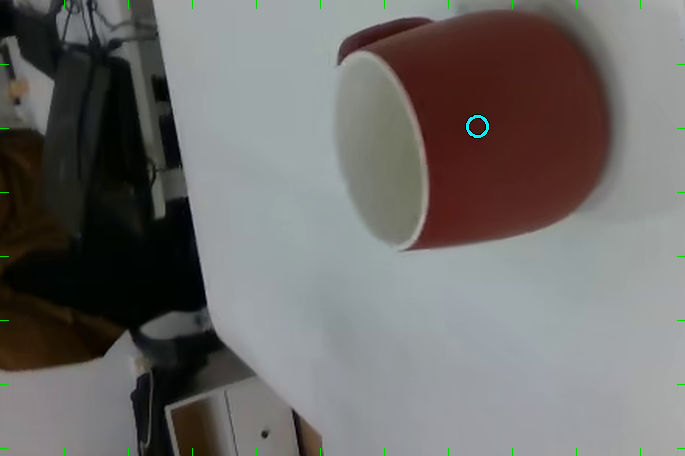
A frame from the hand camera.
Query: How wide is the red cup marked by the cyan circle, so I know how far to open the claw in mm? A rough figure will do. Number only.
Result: 111
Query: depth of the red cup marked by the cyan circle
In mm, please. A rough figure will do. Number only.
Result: 337
